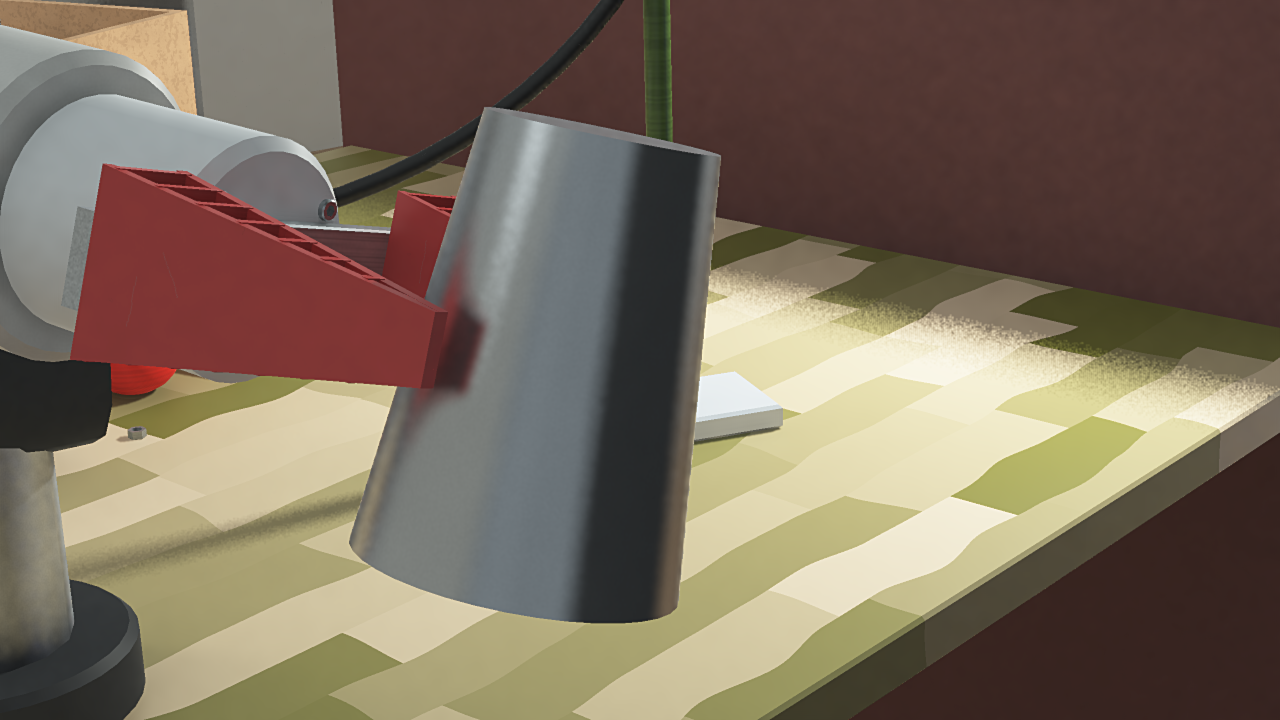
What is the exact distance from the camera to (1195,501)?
1.47 metres

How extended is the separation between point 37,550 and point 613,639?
268 mm

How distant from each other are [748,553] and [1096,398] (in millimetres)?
313

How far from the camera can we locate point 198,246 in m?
0.39

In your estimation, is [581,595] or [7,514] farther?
[7,514]

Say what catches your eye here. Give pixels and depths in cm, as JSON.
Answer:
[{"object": "cup", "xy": [554, 380], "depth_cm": 37.9}]

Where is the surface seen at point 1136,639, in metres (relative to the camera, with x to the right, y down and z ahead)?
(0.368, 0.207, 1.534)

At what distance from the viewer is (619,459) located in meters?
0.38

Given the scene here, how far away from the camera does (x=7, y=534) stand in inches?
34.40

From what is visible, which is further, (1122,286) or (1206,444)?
(1122,286)

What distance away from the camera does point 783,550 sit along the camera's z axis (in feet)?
3.52

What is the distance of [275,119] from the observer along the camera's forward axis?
15.981 ft

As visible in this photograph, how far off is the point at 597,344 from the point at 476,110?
1490 millimetres

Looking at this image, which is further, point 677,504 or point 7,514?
point 7,514

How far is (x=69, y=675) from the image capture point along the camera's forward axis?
0.88 metres

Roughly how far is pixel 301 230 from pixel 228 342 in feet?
0.20

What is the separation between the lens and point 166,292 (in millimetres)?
393

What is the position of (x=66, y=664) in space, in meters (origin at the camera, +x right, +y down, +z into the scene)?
(-0.248, 0.132, 0.894)
